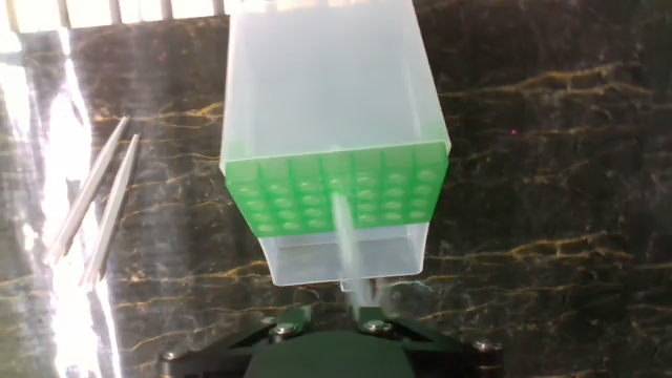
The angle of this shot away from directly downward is 18°.
